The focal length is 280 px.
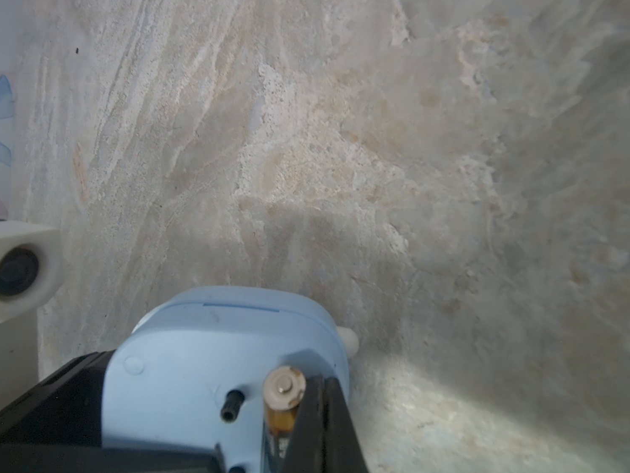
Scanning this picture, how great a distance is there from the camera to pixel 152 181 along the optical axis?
22.8cm

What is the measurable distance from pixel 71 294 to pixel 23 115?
0.24 meters

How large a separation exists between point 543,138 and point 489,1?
0.06 meters

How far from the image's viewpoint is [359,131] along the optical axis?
139 millimetres

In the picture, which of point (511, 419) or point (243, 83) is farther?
point (243, 83)

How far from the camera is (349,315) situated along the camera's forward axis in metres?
0.14

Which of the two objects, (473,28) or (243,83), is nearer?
(473,28)

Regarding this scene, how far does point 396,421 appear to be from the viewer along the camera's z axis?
129 mm

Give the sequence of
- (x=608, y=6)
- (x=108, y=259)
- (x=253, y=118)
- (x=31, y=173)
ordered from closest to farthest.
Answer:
(x=608, y=6)
(x=253, y=118)
(x=108, y=259)
(x=31, y=173)

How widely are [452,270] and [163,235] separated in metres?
0.20

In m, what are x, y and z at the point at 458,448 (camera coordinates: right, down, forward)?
(0.060, 0.082, 0.116)

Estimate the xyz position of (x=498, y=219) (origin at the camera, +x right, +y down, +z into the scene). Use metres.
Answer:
(0.073, -0.006, 0.109)

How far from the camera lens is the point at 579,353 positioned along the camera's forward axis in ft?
0.32

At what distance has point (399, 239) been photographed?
129 millimetres

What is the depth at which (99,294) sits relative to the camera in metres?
0.27

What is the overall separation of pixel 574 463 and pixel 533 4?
0.16 m

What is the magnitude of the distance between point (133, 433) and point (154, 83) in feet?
0.73

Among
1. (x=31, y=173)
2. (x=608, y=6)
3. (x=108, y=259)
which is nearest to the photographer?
(x=608, y=6)

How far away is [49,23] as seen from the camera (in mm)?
334

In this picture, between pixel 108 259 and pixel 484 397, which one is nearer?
pixel 484 397

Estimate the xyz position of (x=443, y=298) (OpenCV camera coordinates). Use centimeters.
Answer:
(5.6, 2.5, 11.9)

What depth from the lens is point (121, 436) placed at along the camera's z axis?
0.10 m

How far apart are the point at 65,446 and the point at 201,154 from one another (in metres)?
0.15
